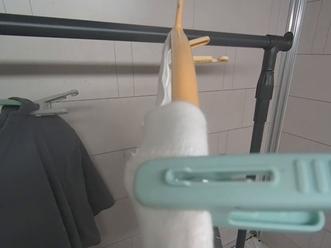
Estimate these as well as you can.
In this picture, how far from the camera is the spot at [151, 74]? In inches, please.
Roughly 22.0 in.
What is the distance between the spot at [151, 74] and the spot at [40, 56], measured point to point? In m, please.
Looks like 0.215 m.
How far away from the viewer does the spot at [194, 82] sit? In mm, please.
The spot at [194, 82] sits about 92 mm away.
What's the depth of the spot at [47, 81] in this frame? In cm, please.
47.5 cm, roughly.
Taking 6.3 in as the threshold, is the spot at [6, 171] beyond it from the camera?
yes
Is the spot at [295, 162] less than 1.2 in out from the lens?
no
